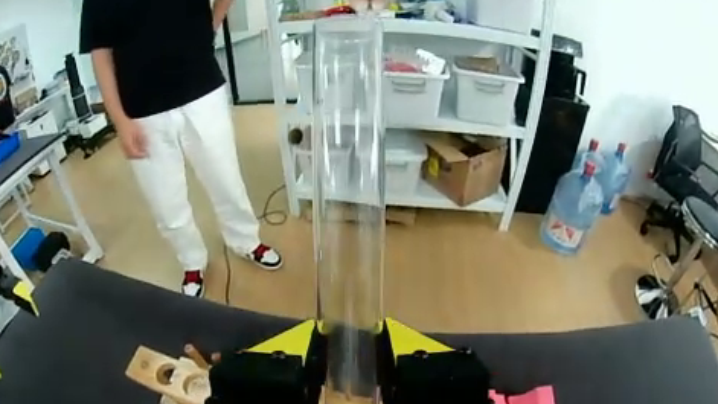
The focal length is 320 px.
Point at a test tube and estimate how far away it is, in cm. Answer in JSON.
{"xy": [346, 105], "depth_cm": 8.6}
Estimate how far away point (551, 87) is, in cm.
140.3
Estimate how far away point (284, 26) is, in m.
1.155
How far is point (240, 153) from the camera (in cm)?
237.2
